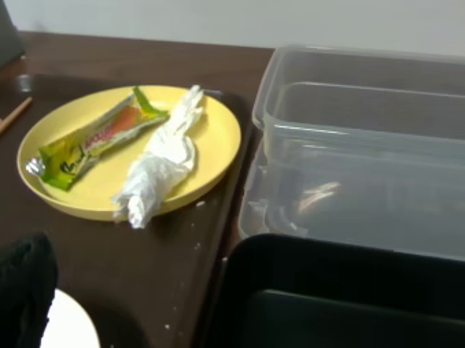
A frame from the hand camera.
the plate at column 85, row 202 left/right from fingers: Left: 14 cm
